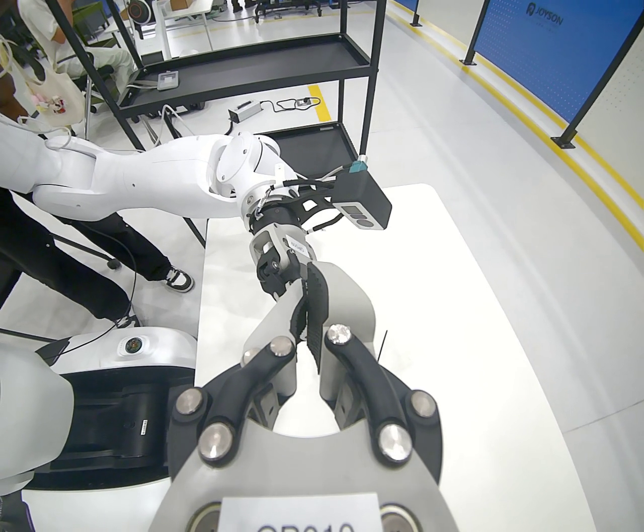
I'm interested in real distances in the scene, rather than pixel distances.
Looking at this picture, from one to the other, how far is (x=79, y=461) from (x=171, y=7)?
303.2 cm

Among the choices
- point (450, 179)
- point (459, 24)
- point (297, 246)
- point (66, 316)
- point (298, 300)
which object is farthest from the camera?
point (459, 24)

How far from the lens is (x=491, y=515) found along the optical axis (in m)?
0.303

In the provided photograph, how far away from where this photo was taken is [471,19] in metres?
1.830

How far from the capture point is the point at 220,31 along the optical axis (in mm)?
2576

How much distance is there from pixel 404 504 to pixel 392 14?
4.157 m

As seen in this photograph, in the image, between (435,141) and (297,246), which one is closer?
(297,246)

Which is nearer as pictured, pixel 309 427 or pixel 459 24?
pixel 309 427

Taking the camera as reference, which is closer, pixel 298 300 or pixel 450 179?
pixel 298 300

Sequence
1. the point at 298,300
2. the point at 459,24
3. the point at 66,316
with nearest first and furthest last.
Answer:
the point at 298,300, the point at 66,316, the point at 459,24

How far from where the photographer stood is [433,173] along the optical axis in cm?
133.7

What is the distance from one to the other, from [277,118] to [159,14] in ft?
4.127

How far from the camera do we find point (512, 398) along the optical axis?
0.380 meters

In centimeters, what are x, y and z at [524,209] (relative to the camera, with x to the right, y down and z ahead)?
(103.6, -25.9, 119.3)

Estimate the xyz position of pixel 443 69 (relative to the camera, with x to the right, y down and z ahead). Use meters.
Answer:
(1.056, -1.636, 1.986)

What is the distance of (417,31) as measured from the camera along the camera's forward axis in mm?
2420

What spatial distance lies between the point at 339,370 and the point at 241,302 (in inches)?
17.26

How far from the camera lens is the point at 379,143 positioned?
148.4 centimetres

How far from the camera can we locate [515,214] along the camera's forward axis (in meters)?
1.177

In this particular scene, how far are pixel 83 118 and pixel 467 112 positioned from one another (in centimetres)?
259.8

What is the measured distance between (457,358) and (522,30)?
2.263 m

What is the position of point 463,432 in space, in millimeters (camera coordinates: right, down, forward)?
(220, 263, 361)

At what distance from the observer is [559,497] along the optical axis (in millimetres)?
303
